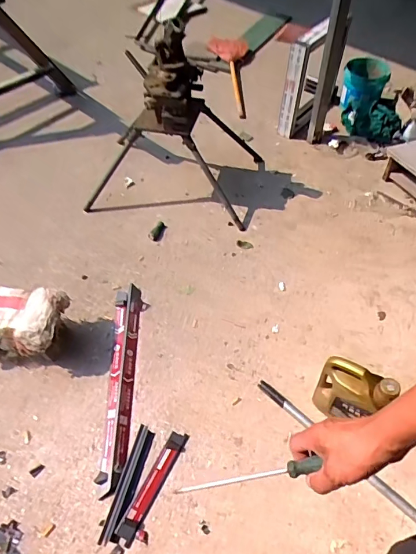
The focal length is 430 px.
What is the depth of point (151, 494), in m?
1.16
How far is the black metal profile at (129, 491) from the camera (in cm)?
117.0
